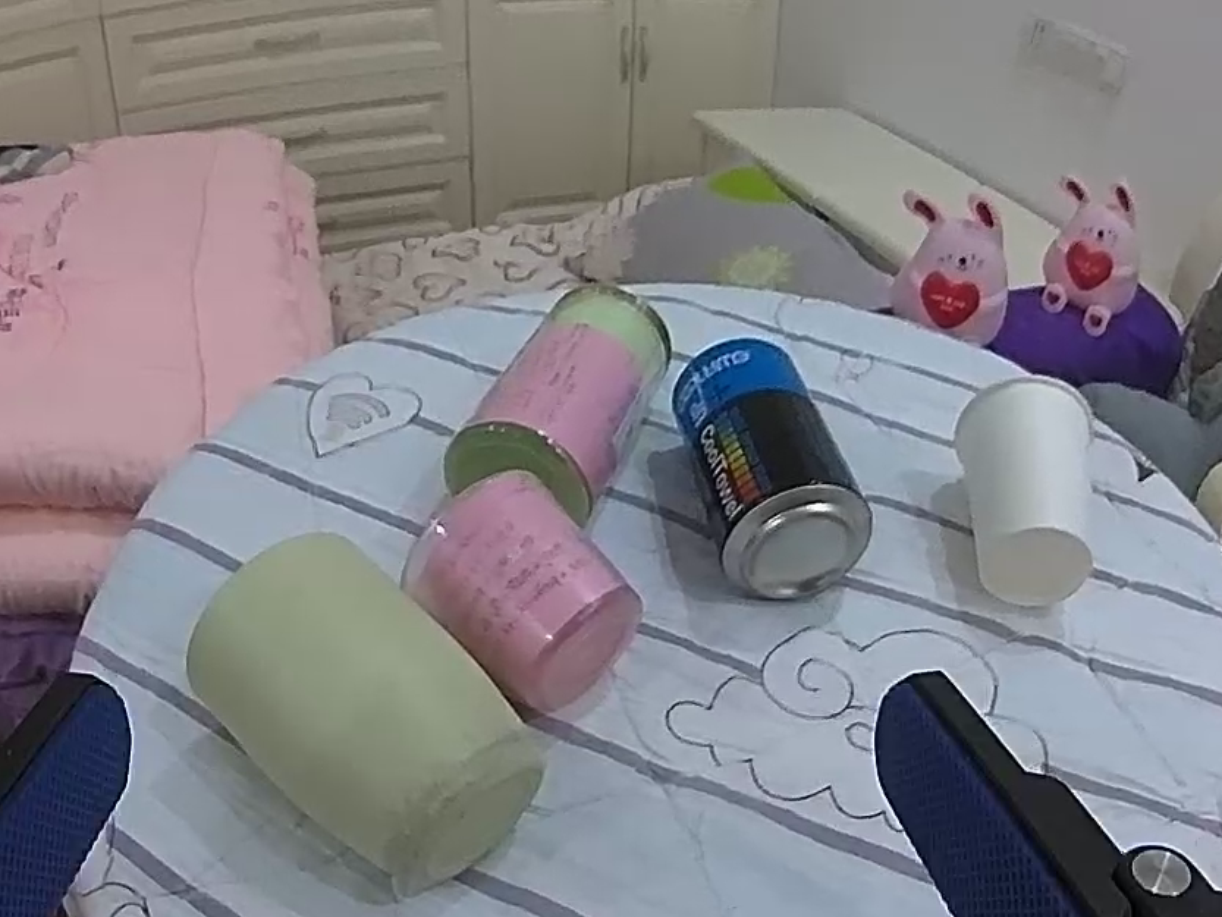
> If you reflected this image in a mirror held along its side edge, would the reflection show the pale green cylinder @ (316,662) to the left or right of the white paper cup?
right
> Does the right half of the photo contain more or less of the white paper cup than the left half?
more
